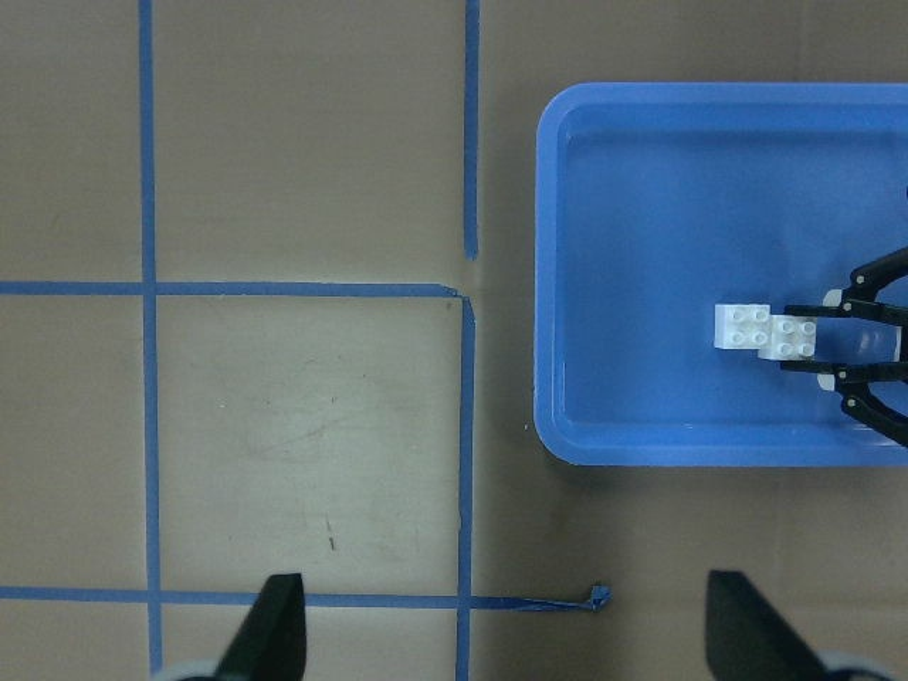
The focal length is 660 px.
Tell me the distance from the viewpoint to the blue tray at column 688, row 197.
Answer:
49 cm.
What is the up/down distance the TCP must travel in the tool frame to align with the blue tray at column 688, row 197?
Answer:
Up: 13 cm.
side-to-side offset of the blue tray at column 688, row 197 from fingertips
Answer:
Right: 16 cm.
